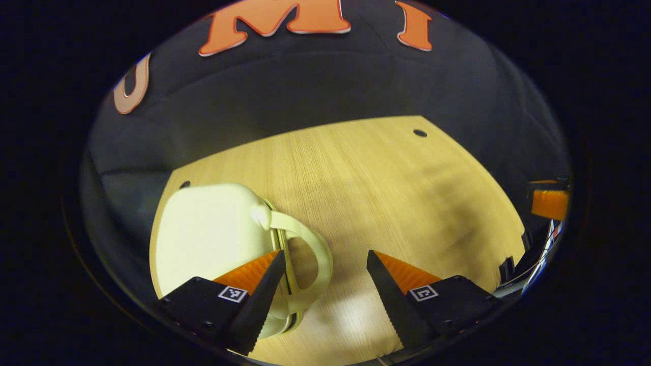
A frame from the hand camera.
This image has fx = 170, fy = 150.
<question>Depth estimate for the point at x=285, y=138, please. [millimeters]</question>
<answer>534 millimeters</answer>
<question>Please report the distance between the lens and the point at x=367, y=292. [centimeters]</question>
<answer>23.1 centimeters</answer>
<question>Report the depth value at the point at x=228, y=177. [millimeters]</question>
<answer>440 millimeters</answer>
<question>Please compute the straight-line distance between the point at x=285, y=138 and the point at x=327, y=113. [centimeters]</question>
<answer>17.4 centimeters</answer>
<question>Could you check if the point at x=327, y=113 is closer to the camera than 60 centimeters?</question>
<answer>Yes</answer>
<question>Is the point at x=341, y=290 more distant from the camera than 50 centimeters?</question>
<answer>No</answer>
